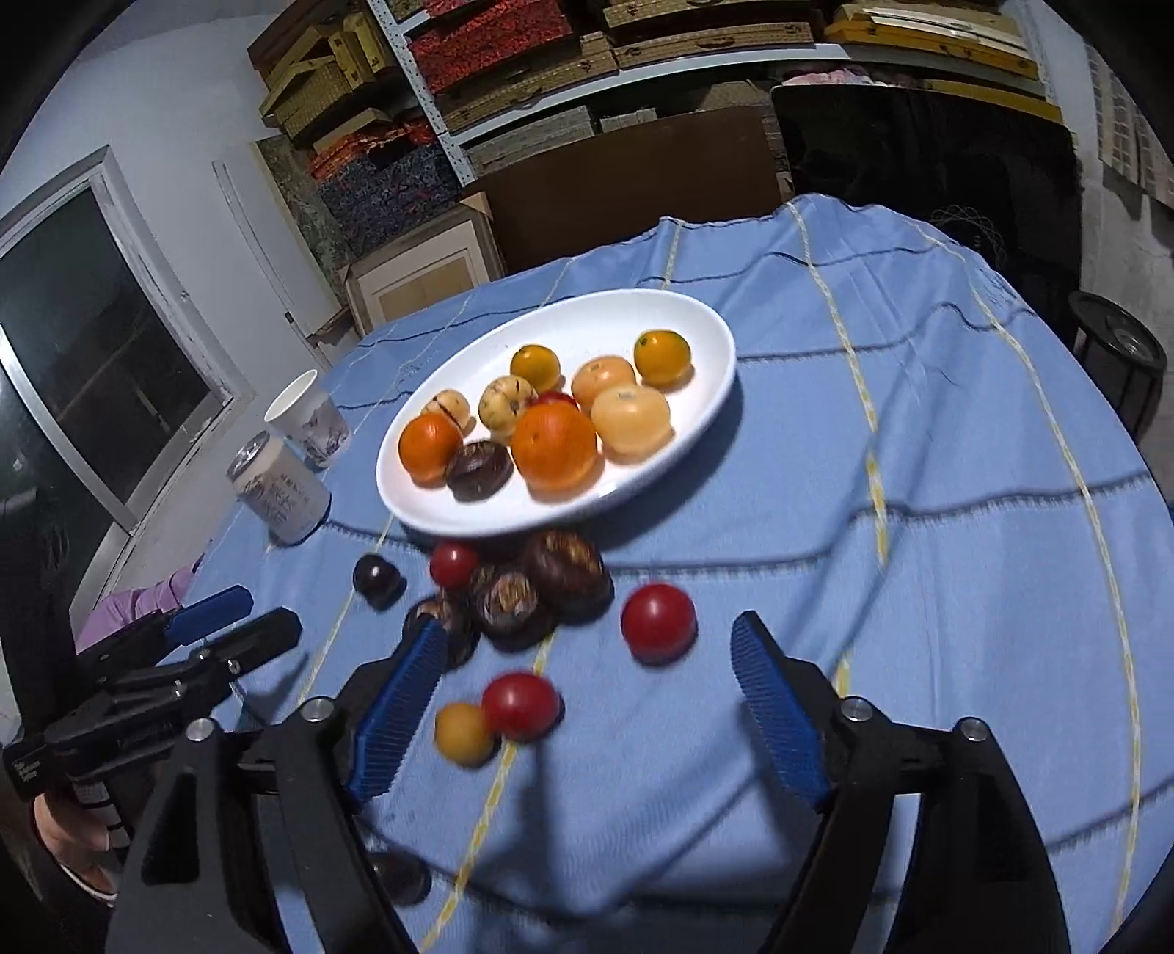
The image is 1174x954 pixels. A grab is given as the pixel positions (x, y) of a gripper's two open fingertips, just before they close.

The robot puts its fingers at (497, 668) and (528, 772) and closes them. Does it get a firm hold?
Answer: Yes

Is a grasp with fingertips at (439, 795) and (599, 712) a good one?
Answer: No

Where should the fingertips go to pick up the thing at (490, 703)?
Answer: [[429, 755], [586, 682]]

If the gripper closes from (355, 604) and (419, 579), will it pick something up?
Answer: Yes

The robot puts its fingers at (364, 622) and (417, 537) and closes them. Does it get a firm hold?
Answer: No

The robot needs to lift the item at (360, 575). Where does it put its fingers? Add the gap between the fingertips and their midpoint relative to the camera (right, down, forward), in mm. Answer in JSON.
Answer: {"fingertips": [[361, 619], [409, 556]], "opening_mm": 50, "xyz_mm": [-126, 54, 255]}

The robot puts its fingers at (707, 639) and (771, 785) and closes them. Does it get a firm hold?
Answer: No

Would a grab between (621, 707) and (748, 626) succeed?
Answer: No

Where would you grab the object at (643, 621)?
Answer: [[605, 658], [718, 600]]

